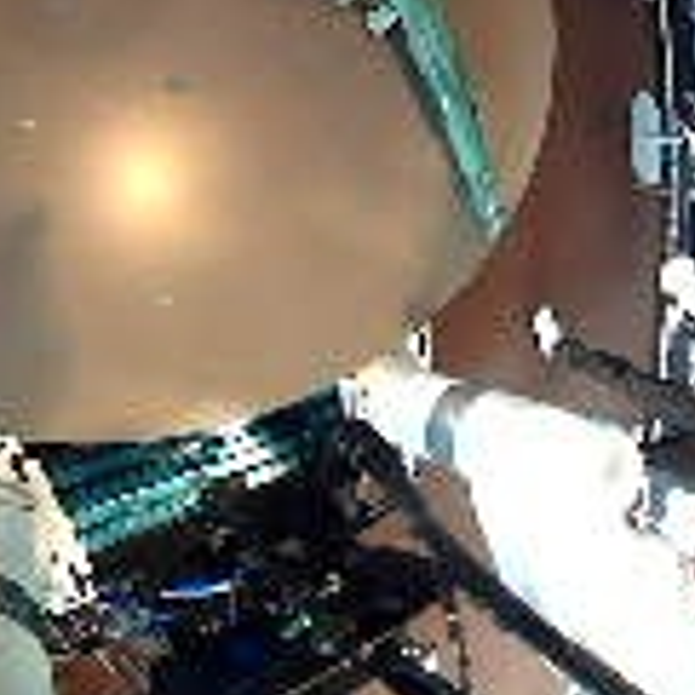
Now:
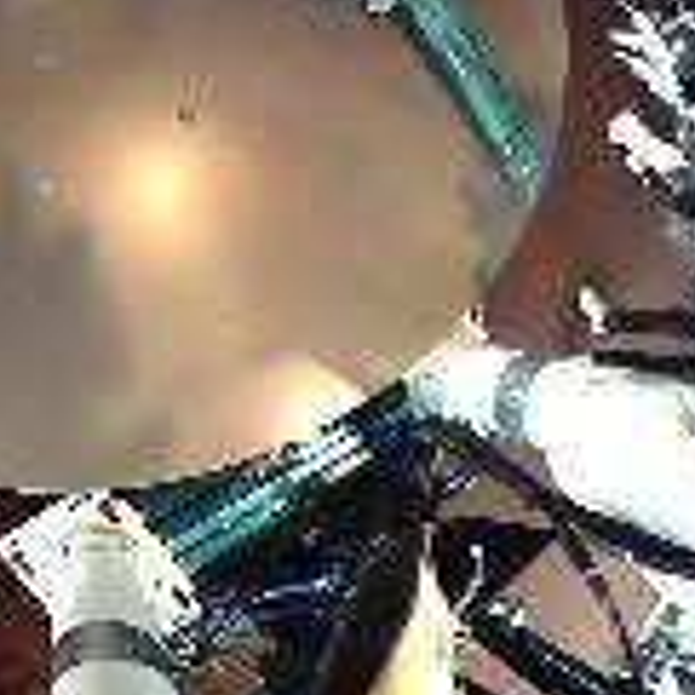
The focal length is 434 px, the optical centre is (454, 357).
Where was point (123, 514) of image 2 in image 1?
[32, 473]
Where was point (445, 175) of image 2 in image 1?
[413, 198]
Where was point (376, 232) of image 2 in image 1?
[335, 238]
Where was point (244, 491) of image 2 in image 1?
[159, 476]
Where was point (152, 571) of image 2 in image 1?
[51, 541]
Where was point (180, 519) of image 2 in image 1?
[90, 493]
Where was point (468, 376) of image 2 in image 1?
[405, 398]
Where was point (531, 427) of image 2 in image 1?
[461, 458]
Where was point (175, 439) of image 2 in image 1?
[98, 401]
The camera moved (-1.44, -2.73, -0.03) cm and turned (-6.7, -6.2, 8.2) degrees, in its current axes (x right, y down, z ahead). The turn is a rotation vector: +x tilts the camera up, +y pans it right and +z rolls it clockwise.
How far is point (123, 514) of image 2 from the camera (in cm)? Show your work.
Match in image 1: (32, 473)
Lens distortion: too large to triangulate
Depth by eye ≈ 31.2 cm
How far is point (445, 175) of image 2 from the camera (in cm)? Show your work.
Match in image 1: (413, 198)
Lens distortion: too large to triangulate
Depth by eye ≈ 40.9 cm
